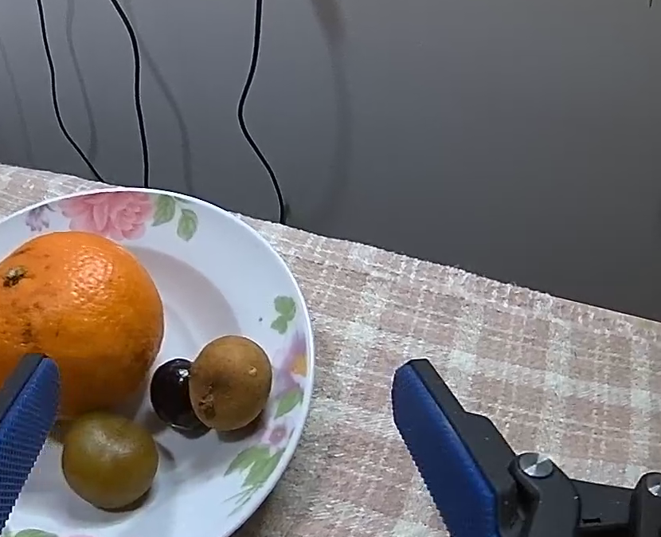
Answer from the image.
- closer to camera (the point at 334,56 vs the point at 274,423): point at 274,423
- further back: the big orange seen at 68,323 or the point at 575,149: point at 575,149
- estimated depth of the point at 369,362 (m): 0.201
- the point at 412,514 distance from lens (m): 0.161
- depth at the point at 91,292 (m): 0.141
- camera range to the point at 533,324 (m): 0.218
